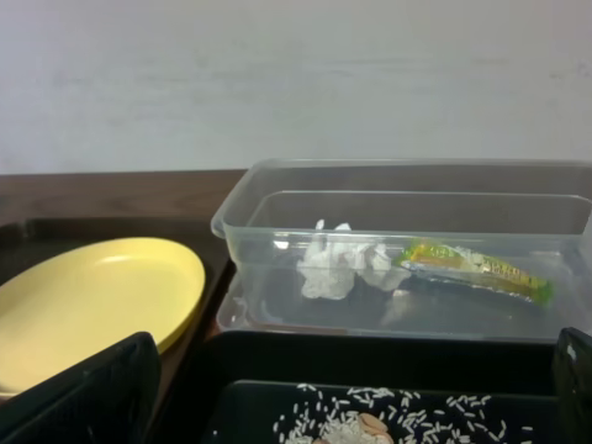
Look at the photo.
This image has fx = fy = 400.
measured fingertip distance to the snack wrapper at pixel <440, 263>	19.8 cm
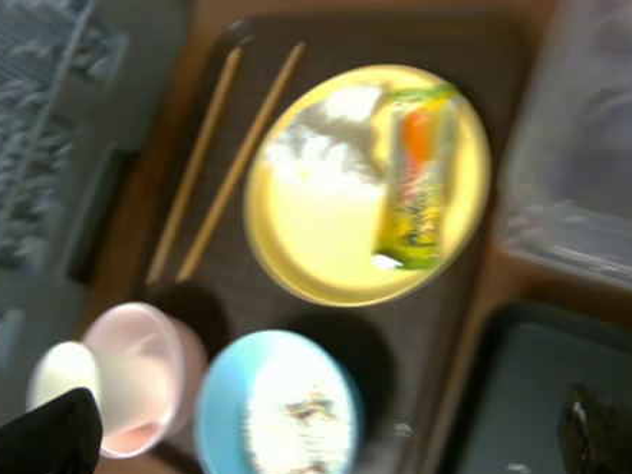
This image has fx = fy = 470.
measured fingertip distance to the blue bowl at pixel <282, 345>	23.5 cm
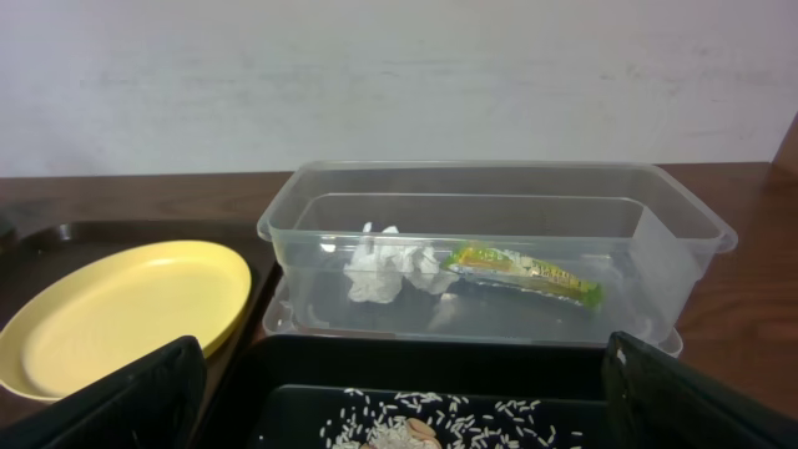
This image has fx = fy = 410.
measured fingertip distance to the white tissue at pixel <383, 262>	19.1 cm
